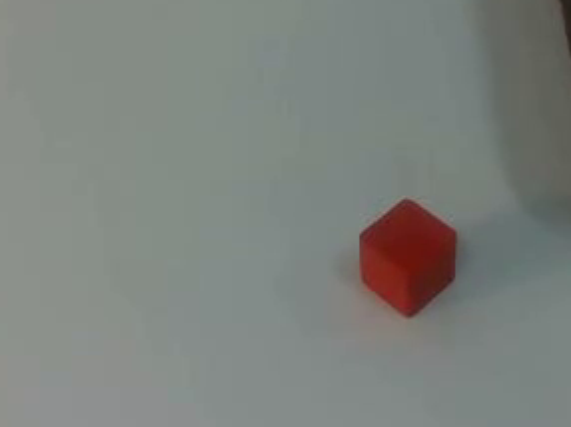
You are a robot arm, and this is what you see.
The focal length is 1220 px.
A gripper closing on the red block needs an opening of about 39 mm.
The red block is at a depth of 474 mm.
